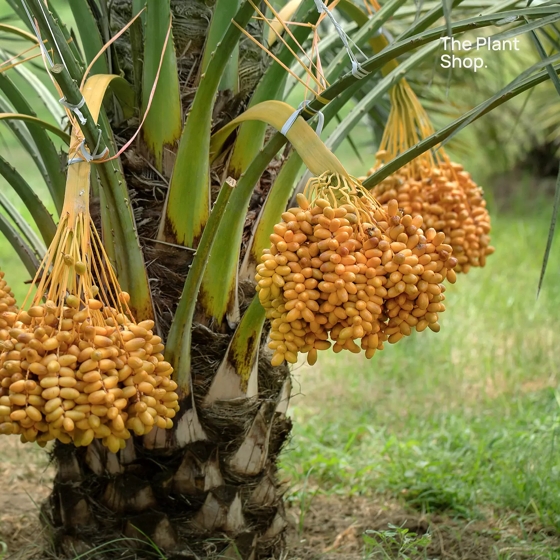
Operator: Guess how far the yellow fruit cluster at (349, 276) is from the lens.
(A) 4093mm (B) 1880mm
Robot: B
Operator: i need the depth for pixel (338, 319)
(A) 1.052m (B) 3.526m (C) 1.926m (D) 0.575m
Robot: C
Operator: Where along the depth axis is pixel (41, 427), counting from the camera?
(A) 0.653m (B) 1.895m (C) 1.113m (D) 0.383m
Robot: B
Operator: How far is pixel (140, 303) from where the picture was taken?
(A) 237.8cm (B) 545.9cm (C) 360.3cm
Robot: A
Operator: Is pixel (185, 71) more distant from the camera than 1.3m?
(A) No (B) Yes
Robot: B
